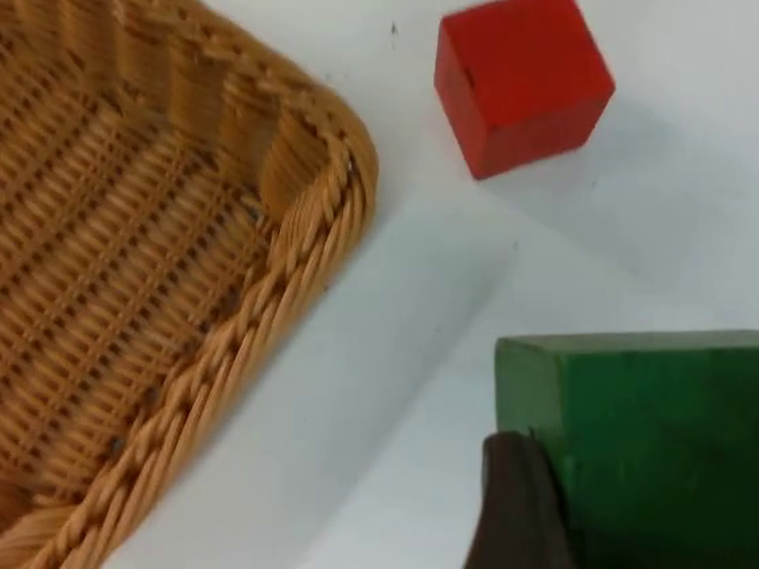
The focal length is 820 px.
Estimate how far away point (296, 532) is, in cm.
28.9
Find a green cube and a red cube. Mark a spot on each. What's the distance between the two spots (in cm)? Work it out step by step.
Green cube: pixel (687, 441), depth ≈ 9.8 cm
Red cube: pixel (522, 78), depth ≈ 28.9 cm
Gap across the image ≈ 8.8 cm
Depth gap = 28.9 - 9.8 = 19.1 cm
Straight-line distance = √(gap across the image² + depth gap²) = √(8.8² + 19.1²) = 21.0 cm
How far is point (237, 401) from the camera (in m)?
0.303
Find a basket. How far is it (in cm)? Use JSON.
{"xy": [172, 186], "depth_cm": 31.6}
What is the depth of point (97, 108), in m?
0.329
